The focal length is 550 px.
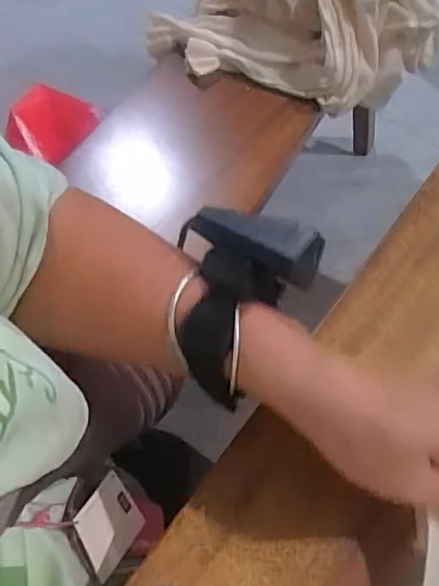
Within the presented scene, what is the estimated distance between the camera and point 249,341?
270 millimetres

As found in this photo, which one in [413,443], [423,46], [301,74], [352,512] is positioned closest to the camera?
[413,443]

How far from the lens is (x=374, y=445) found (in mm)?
253

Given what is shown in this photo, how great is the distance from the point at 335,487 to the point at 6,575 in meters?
0.171

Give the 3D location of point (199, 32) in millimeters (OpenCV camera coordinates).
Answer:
(-33, -433, 882)

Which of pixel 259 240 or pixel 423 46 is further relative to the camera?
pixel 423 46

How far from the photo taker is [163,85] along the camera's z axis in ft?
2.973

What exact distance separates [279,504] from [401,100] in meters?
1.310

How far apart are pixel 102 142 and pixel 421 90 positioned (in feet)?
2.882

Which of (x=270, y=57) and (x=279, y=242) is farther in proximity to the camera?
(x=270, y=57)

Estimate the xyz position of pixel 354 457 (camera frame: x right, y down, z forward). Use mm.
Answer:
(62, 75, 259)

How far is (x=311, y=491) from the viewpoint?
317 millimetres

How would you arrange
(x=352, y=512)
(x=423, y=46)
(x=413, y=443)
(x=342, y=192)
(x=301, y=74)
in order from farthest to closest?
(x=342, y=192)
(x=423, y=46)
(x=301, y=74)
(x=352, y=512)
(x=413, y=443)

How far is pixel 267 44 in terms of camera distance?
2.911 ft

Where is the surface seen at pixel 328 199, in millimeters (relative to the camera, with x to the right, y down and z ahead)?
(271, -235, 1347)

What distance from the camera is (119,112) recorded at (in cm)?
92.6

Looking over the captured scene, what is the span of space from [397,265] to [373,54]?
0.542 meters

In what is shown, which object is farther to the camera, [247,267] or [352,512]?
[352,512]

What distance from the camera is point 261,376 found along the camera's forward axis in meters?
0.266

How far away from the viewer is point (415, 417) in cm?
25.1

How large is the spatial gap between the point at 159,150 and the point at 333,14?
34.8 cm

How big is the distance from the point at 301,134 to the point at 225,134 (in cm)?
12.7

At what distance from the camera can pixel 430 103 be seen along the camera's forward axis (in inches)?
54.21
